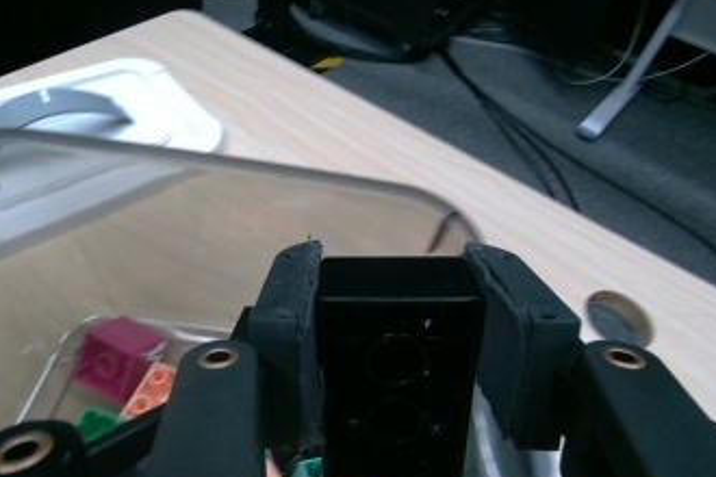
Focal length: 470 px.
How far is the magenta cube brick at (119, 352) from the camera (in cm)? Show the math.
True size ≈ 4.1 cm
Endpoints: (100, 390), (135, 321)
Apparent size = √((135 - 100)² + (390 - 321)²) = 77 px
Distance = focal length · true size / apparent size = 470 · 4.1 / 77 = 25.0 cm
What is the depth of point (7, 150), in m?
0.21
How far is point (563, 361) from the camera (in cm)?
7.3
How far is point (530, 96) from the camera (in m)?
1.72
